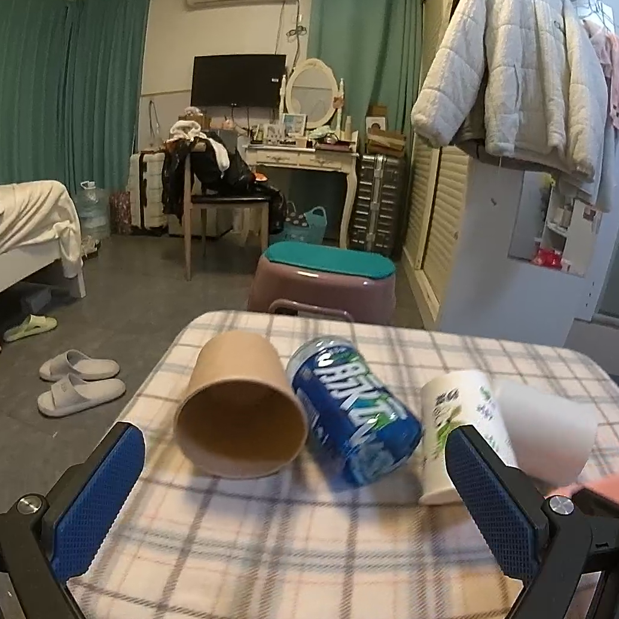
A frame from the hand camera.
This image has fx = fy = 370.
The blue can: how wide? Measure in m. Round it.
Answer:
0.06 m.
When you look at this photo, can you tell me which of the two, the plain white cup near <544, 430> or the hanging white jacket, is positioned farther away from the camera that took it?
Answer:
The hanging white jacket.
Range to the brown paper cup near <242, 406>? Measure in m. Round it.
Answer:
0.29 m.
The teal seat — depth? Measure in m. Round it.
Answer:
0.77 m.
